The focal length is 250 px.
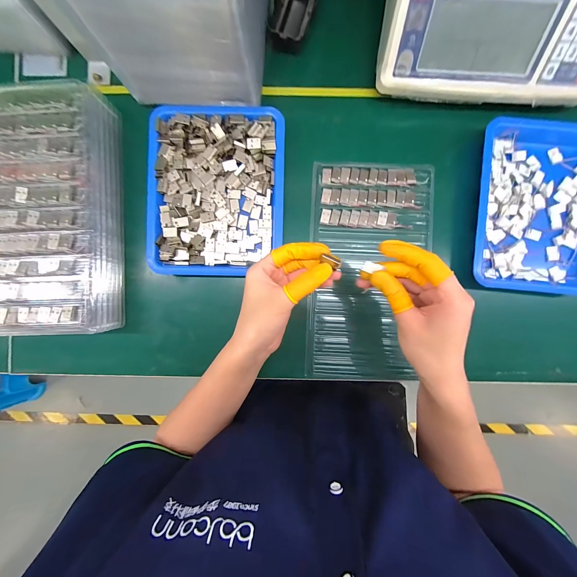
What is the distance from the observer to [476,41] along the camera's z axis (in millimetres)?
283

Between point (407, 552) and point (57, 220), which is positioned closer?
point (407, 552)

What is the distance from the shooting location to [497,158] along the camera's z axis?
0.32 meters

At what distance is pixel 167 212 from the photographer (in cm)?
32.1

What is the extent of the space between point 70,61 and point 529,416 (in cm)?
249.3

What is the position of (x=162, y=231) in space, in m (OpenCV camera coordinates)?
(-0.164, -0.074, 0.320)

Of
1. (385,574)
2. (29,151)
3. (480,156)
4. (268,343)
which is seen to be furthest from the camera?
(480,156)

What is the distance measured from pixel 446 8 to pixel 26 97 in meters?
0.48

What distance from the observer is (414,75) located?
0.30 metres

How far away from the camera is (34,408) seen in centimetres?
113.1

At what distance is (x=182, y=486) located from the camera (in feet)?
0.71

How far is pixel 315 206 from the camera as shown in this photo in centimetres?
33.6

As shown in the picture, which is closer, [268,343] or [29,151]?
[268,343]

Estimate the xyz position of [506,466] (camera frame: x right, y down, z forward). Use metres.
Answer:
(1.464, 1.190, 1.658)

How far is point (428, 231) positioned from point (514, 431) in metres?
1.35

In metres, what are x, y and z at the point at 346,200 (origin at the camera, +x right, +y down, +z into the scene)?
(0.078, -0.120, 0.331)

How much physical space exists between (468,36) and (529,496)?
2.48 metres

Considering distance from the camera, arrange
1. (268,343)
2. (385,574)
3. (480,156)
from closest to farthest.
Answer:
(385,574), (268,343), (480,156)

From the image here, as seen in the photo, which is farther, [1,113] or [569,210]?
[569,210]

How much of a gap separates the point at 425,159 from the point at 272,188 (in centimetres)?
22.2

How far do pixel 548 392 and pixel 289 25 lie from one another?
86.43 inches

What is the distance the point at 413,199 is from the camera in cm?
33.1

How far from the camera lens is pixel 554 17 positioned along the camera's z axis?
26.8 cm
